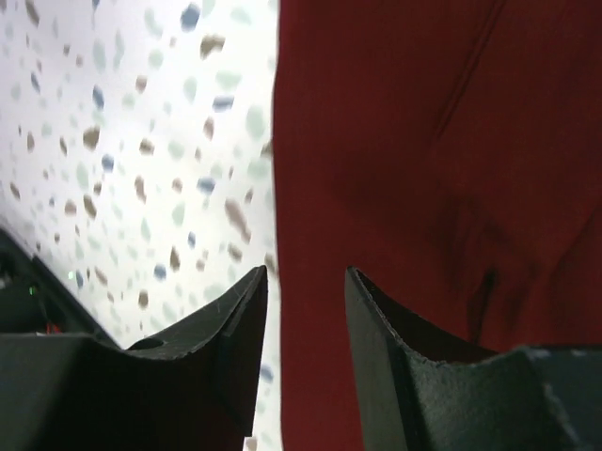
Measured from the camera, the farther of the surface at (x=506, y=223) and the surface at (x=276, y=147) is the surface at (x=276, y=147).
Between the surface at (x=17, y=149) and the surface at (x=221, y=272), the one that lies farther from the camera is the surface at (x=17, y=149).
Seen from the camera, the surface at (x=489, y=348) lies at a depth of 186 mm.
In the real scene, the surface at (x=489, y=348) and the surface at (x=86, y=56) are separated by 336 mm, point to point.
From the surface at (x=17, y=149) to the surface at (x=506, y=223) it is 441 mm.
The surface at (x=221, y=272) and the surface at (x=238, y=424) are 194 mm apart.
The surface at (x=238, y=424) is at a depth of 89 mm.
